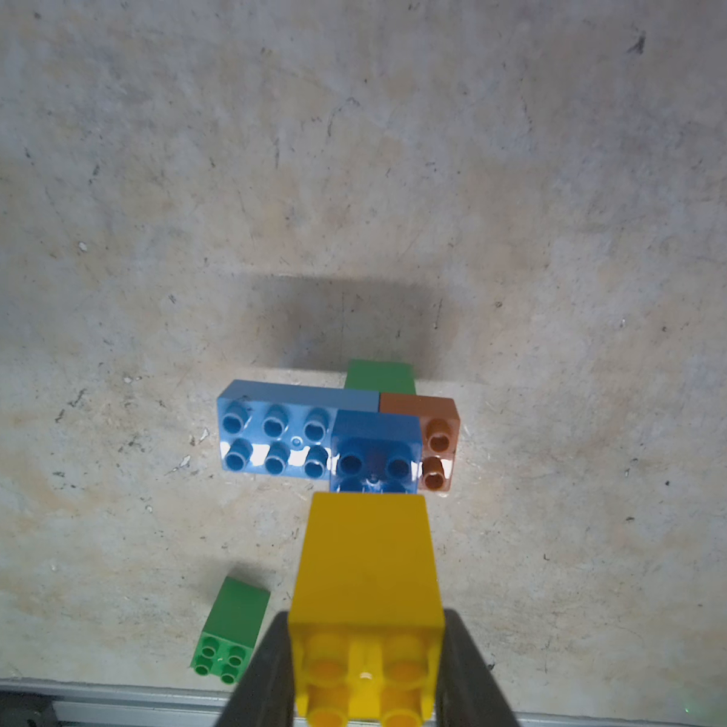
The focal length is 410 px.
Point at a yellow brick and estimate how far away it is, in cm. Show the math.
Location: (366, 619)
Edges: (290, 609), (441, 609)
Apparent size = 441 - 290 = 151 px
Physical size ≈ 3.2 cm
Distance = focal length · physical size / apparent size = 410 · 3.2 / 151 = 8.7 cm
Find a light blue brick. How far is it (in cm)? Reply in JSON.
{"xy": [277, 420], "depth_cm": 15.9}
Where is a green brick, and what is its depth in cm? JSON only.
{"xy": [229, 634], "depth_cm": 24.0}
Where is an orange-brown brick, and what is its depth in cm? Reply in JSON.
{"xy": [435, 410], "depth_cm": 16.4}
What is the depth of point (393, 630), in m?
0.08
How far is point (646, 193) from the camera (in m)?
0.18
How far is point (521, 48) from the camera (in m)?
0.16
